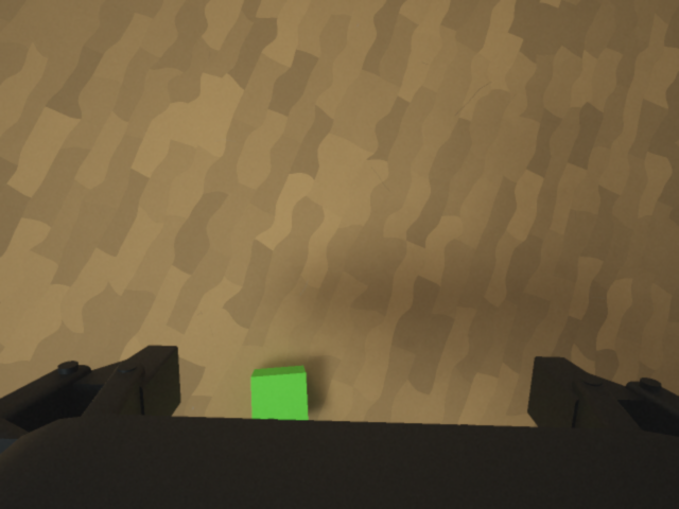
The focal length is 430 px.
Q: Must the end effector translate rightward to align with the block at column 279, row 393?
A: no
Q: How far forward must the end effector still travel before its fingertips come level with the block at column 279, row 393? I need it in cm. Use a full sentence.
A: The gripper's remaining advance to be level with the block at column 279, row 393 is 8.3 cm.
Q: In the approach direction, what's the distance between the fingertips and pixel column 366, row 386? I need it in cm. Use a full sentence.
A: Only counting the approach direction, pixel column 366, row 386 is forward of the fingertip plane by 11.5 cm.
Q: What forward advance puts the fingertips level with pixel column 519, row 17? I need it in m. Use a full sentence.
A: Only counting the approach direction, pixel column 519, row 17 is forward of the fingertip plane by 0.212 m.
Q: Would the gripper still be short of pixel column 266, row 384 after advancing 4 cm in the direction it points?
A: yes
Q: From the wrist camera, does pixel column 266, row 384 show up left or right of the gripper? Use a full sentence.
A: Pixel column 266, row 384 is positioned to the gripper's left.
